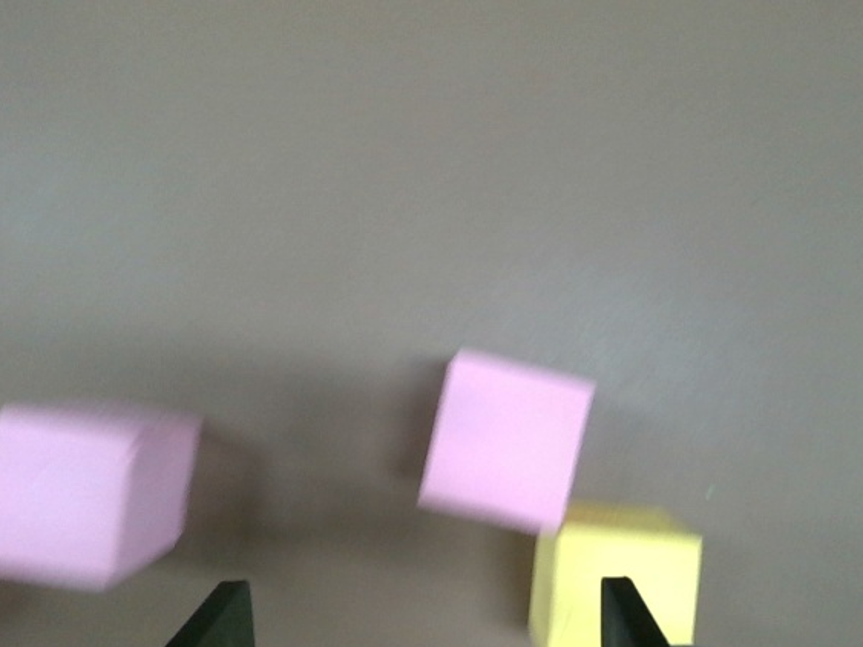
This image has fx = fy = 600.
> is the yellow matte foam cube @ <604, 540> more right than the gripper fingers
yes
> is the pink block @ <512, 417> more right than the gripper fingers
yes
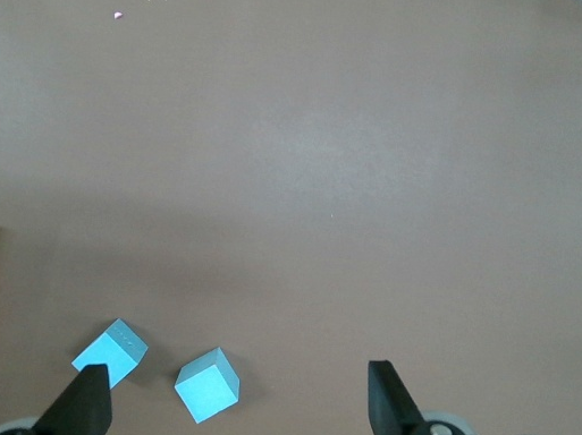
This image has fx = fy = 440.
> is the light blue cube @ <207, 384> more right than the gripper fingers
no
